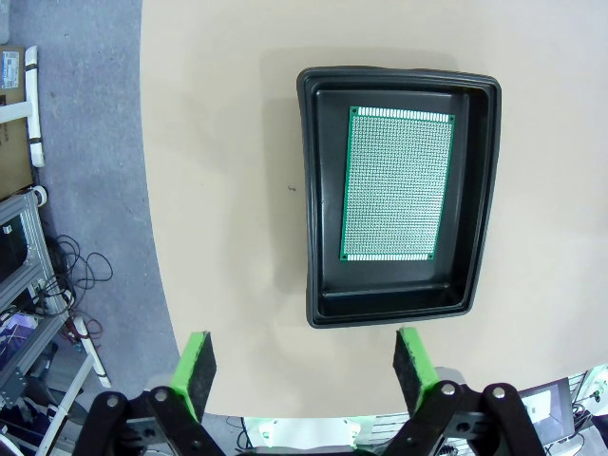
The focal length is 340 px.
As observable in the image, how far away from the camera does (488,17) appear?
0.638ft

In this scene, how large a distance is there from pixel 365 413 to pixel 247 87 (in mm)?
364

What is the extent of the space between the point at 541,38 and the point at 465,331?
0.28 meters

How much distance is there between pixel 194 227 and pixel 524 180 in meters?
0.28

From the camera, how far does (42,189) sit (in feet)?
3.50

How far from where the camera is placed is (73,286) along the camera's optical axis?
130.3 centimetres

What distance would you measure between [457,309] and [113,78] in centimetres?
120.2

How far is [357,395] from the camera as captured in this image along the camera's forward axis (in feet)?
1.14

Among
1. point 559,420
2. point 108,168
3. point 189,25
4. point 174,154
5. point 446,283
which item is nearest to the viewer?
point 189,25

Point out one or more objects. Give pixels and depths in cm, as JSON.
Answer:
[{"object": "green BCB", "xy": [394, 185], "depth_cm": 24.7}]

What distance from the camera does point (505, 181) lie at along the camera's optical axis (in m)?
0.25

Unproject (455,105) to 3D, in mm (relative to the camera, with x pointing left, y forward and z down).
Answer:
(-111, 222, -92)

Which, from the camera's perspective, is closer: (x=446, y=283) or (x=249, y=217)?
(x=249, y=217)

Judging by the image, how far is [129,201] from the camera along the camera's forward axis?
3.777 ft

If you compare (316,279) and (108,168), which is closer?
(316,279)

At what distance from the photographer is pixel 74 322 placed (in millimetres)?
1376

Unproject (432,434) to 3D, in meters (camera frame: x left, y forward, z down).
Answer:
(-0.033, 0.073, 0.052)

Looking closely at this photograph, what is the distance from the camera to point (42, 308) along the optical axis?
3.721 feet
